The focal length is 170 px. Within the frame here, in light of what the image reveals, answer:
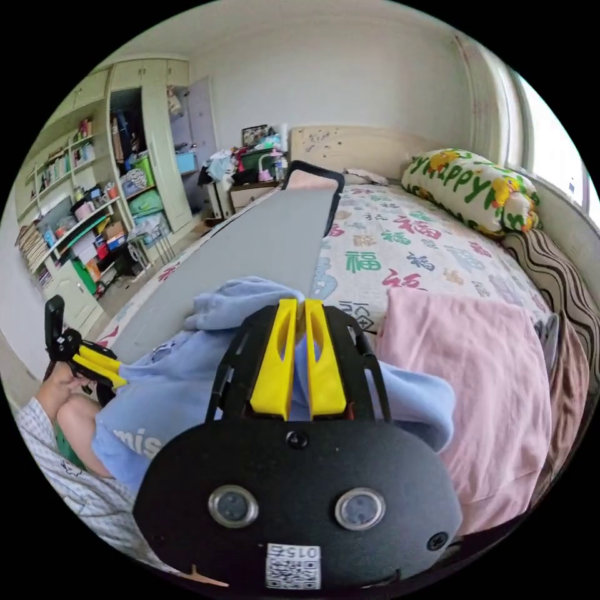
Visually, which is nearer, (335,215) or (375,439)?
(375,439)

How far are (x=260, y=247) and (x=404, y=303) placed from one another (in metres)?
0.458

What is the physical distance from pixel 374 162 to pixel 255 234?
6.375ft

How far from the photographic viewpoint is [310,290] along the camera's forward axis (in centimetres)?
38.4

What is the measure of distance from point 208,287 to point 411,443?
0.484 m

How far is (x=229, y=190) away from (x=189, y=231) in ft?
3.437

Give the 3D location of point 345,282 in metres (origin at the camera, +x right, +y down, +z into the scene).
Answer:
(0.113, -0.054, 0.425)

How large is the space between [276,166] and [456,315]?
2176 mm

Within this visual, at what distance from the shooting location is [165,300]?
1.316 ft

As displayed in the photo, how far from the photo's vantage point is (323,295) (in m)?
0.398

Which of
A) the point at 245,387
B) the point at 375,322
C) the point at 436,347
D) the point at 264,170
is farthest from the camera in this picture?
the point at 264,170

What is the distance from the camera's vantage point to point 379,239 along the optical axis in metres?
0.571

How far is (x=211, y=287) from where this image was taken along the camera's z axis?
422 millimetres

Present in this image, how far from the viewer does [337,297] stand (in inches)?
15.40

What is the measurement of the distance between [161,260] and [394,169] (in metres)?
3.102

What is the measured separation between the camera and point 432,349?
202 millimetres

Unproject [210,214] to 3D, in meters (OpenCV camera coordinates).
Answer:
(-1.533, -1.523, 2.536)

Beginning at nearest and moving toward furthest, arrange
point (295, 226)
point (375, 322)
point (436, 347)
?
1. point (436, 347)
2. point (375, 322)
3. point (295, 226)

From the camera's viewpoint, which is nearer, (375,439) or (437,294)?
(375,439)

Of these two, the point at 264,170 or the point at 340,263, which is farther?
the point at 264,170

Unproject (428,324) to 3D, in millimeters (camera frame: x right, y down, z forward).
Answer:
(200, 32, 230)

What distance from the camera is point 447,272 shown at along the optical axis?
1.383 ft

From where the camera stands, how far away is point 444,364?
0.176 metres
